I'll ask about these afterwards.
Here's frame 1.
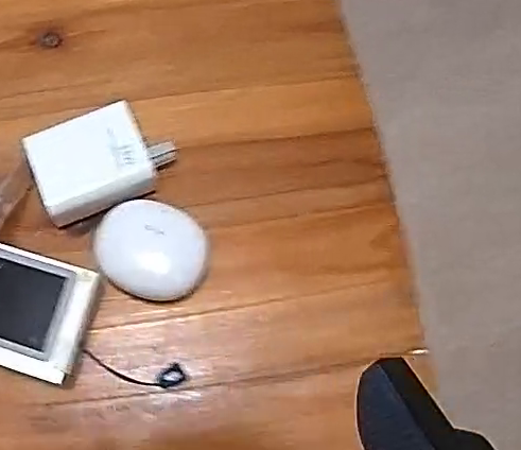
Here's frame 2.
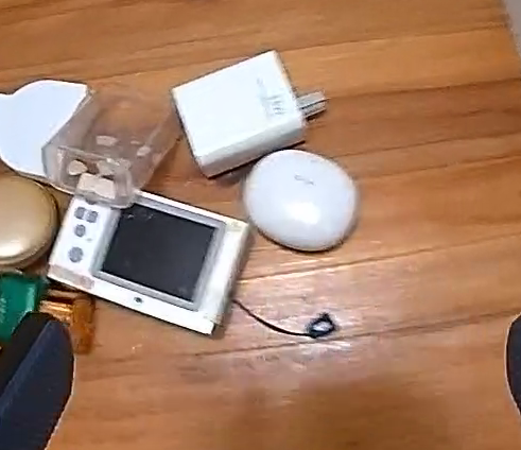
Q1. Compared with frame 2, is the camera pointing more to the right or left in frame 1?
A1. right

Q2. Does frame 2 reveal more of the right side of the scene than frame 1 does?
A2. no

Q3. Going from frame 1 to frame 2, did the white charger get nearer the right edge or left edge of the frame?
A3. right edge

